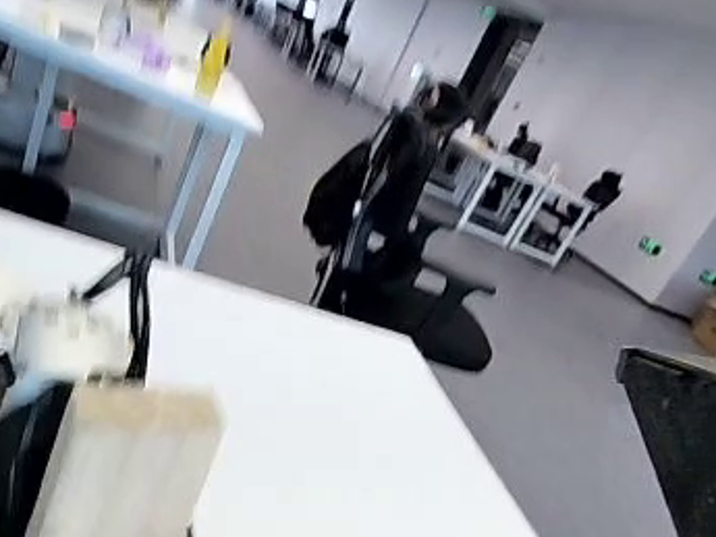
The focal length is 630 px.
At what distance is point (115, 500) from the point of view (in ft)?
0.471

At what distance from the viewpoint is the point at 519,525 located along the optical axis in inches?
23.34

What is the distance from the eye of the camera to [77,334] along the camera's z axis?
0.765 feet

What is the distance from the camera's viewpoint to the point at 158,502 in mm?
149

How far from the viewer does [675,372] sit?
8.9 centimetres

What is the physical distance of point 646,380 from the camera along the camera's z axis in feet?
0.315

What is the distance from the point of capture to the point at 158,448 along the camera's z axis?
0.479ft
